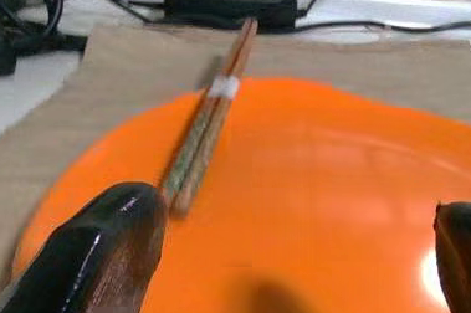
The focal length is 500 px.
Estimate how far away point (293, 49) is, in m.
0.446
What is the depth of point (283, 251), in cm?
17.2
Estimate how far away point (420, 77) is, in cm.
40.2
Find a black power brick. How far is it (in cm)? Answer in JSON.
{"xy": [200, 6], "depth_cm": 50.1}
